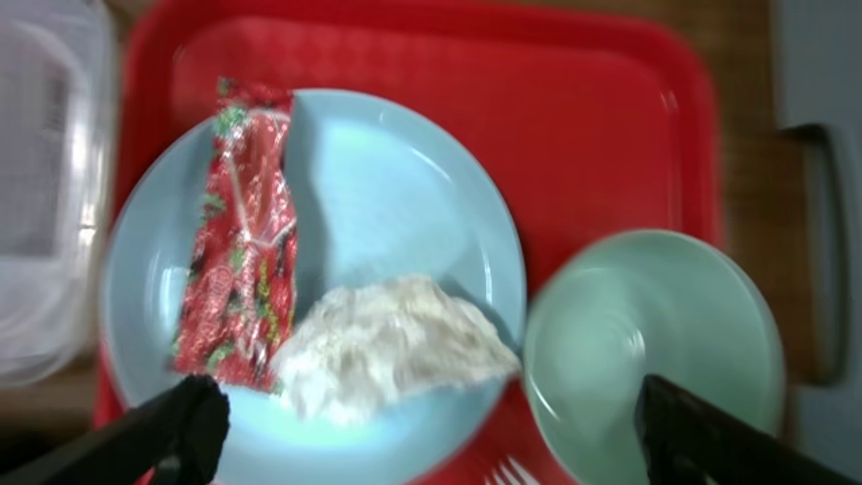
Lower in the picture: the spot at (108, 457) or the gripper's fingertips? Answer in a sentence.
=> In the picture, the spot at (108, 457) appears lower than the gripper's fingertips.
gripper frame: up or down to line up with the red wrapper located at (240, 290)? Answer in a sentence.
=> To aim directly at the red wrapper located at (240, 290), the end effector must shift, in its own frame, down.
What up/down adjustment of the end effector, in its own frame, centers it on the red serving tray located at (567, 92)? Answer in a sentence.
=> Relative to where the jaws point in the wrist view, the red serving tray is 1.6 in up.
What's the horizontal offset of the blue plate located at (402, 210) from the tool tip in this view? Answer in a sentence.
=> I need to move sideways to line up with the blue plate located at (402, 210), and the move is 0.6 in left.
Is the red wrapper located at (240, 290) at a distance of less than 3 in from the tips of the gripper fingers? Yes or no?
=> no
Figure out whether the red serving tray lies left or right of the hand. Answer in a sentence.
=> The red serving tray lies to the gripper's right.
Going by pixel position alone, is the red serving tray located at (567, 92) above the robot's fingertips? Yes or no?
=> Yes.
